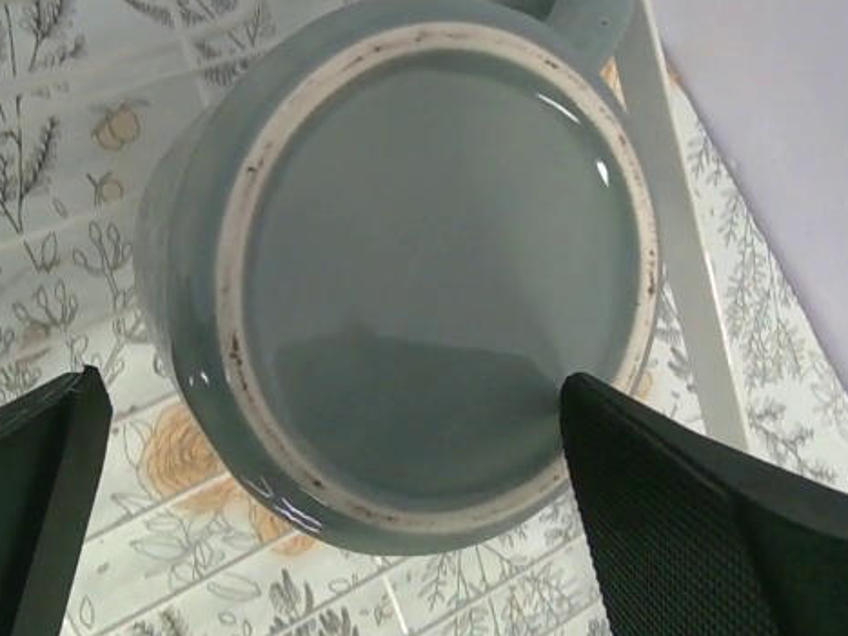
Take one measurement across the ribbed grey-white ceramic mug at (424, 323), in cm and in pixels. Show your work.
Physical span ≈ 9.2 cm
Edge pixels: (356, 4), (471, 543)
Span in the image = sqrt((471 - 356)^2 + (543 - 4)^2) = 551 px
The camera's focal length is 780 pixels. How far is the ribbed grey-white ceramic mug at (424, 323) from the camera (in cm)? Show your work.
Depth = focal length * physical span / span in the image = 780 * 9.2 / 551 = 13.0 cm
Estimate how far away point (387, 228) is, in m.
0.129
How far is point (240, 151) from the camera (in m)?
0.116
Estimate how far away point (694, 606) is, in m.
0.091
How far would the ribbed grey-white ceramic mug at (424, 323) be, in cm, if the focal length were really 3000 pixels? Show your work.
Depth = focal length * physical span / span in the image = 3000 * 9.2 / 551 = 50.1 cm
